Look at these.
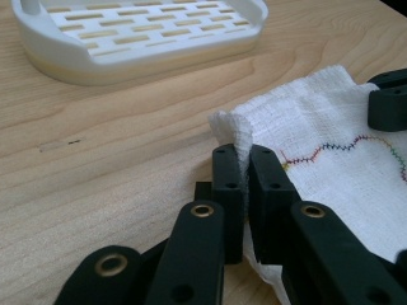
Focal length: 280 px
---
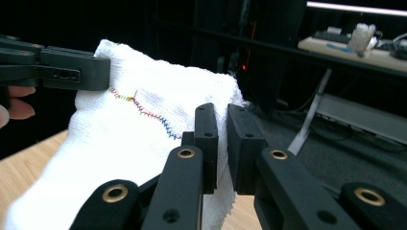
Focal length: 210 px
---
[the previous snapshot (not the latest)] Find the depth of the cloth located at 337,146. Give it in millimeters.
134
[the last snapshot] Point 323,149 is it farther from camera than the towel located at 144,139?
Yes.
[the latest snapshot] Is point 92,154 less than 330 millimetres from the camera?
Yes.
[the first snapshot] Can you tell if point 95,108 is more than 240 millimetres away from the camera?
No.
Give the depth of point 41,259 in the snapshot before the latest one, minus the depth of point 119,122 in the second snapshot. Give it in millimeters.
-47
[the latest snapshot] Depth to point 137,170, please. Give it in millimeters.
126
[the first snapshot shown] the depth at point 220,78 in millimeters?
183
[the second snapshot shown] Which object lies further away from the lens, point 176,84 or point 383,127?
point 383,127
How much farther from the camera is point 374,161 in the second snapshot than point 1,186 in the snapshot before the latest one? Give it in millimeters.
1289
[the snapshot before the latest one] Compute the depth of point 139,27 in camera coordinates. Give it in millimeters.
174
